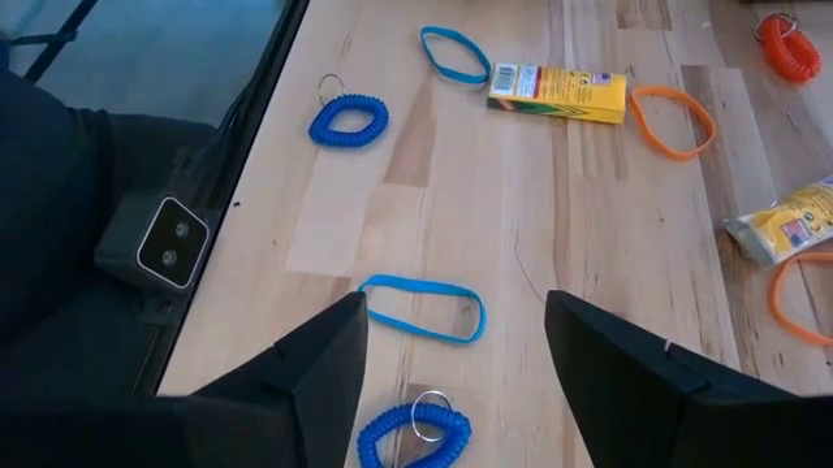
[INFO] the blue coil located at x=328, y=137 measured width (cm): 5
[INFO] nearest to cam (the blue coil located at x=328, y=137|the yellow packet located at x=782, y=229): yellow packet
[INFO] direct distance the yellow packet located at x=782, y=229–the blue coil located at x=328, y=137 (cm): 29
